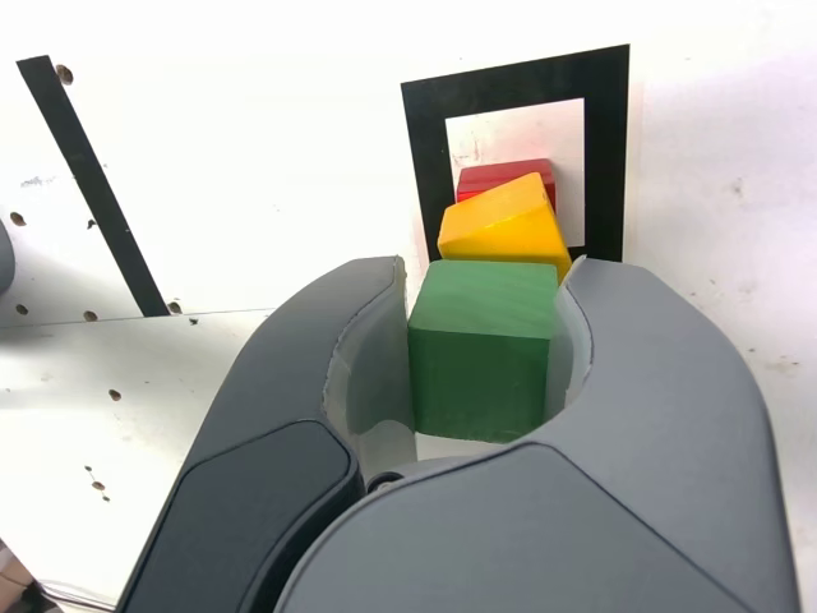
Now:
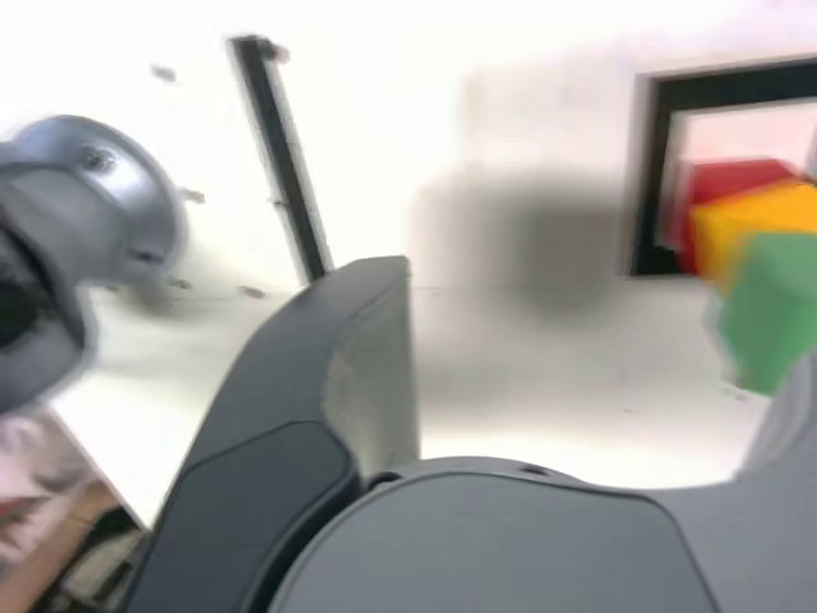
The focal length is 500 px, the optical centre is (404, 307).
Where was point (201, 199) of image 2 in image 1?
[21, 221]
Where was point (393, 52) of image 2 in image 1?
[168, 71]
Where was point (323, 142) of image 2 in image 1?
[124, 161]
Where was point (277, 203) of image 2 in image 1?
[96, 224]
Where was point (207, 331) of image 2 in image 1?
[57, 359]
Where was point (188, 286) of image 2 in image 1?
[27, 311]
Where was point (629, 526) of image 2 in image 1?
on the gripper
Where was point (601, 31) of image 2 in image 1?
[349, 41]
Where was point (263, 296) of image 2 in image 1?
[102, 320]
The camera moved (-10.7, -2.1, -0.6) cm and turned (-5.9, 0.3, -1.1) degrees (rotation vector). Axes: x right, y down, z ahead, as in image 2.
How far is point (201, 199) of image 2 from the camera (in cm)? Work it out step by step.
Match in image 1: (21, 221)
Lens distortion: small
With the camera's turn undone = (21, 221) rotated by (5.9, -0.3, 1.1) degrees = (10, 159)
Parallax in x = 10 - 201 = -191 px
Pixels from centre = 10 - 404 = -394 px
Depth = (focal length · move right - pixels from centre · move ahead) / parallax = (500 · (-10.7) - (-394) · (-0.6)) / (-191) = (-5350 - 236.4) / (-191) = -5586.4 / (-191) = 29.2 cm
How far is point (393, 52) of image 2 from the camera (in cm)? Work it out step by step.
Match in image 1: (168, 71)
Lens distortion: small
With the camera's turn undone = (168, 71) rotated by (5.9, -0.3, 1.1) degrees = (156, -1)
Parallax in x = 156 - 393 = -237 px
Pixels from centre = 156 - 404 = -248 px
Depth = (focal length · move right - pixels from centre · move ahead) / parallax = (500 · (-10.7) - (-248) · (-0.6)) / (-237) = (-5350 - 148.8) / (-237) = -5498.8 / (-237) = 23.2 cm
